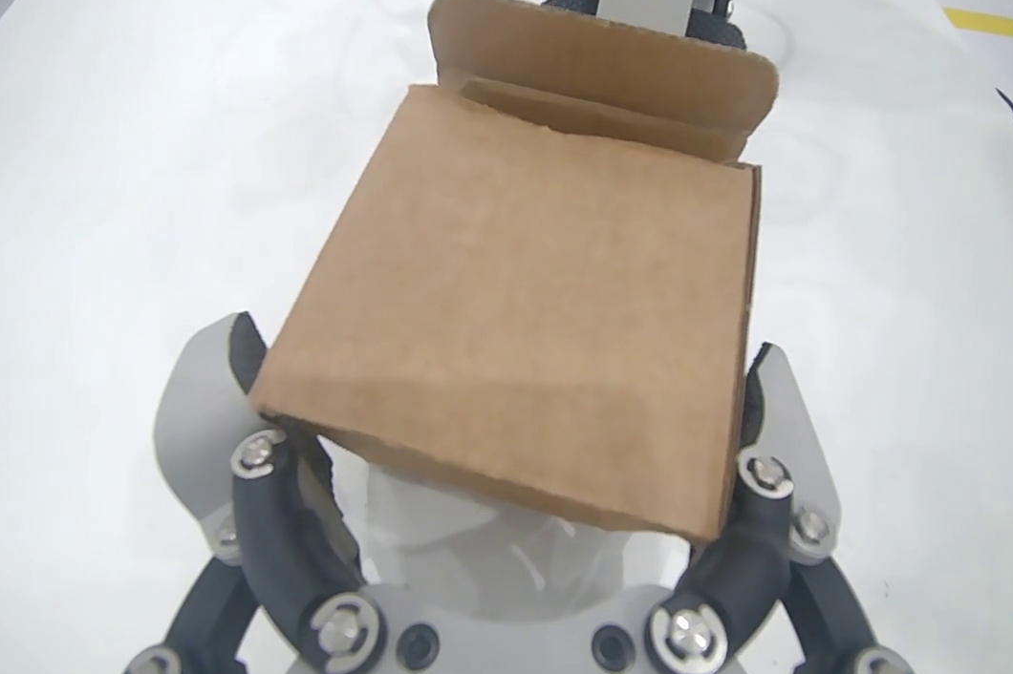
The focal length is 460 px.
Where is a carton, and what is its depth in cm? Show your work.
Pixel: (528, 310)
Edges: (342, 211), (748, 308)
Span in the image = sqrt((748 - 342)^2 + (308 - 211)^2) = 417 px
Actual span ≈ 8.1 cm
Depth = focal length * actual span / span in the image = 460 * 8.1 / 417 = 8.9 cm
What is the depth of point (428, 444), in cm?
7.2
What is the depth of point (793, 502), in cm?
7.9
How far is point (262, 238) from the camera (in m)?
0.178
